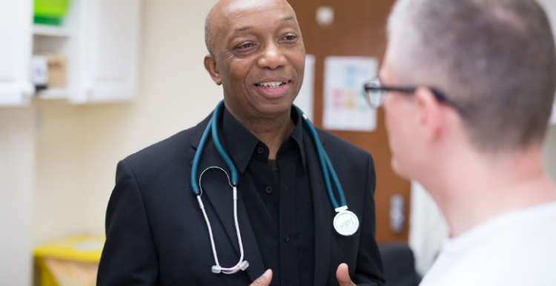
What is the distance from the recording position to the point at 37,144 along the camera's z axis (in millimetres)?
2906

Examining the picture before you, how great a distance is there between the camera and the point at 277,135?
1.45 meters

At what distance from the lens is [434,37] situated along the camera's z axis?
73cm

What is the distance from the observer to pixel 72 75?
265 cm

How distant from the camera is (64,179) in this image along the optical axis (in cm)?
312

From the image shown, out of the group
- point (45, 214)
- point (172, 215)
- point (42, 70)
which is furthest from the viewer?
point (45, 214)

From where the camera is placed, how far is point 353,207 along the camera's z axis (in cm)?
144

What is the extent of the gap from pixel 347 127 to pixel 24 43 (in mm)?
1933

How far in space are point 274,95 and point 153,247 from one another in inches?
20.0

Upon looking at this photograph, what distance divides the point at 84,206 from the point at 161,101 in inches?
34.8

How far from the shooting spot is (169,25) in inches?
118

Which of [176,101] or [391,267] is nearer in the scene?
[391,267]

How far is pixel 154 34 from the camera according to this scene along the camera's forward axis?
3.04 metres

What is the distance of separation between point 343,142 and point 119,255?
74cm

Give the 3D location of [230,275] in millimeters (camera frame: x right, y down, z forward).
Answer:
(-117, 329, 1240)

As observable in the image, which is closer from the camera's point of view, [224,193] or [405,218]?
[224,193]

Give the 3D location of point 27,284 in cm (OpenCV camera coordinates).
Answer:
(-133, 75, 266)

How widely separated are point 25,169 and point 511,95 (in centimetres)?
250

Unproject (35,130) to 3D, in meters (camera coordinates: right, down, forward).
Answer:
(-1.36, -0.07, 2.81)

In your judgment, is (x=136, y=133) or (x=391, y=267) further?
(x=136, y=133)

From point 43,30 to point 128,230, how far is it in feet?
5.34

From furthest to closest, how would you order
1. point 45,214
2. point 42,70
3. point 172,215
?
point 45,214, point 42,70, point 172,215

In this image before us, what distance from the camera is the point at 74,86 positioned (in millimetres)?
2658
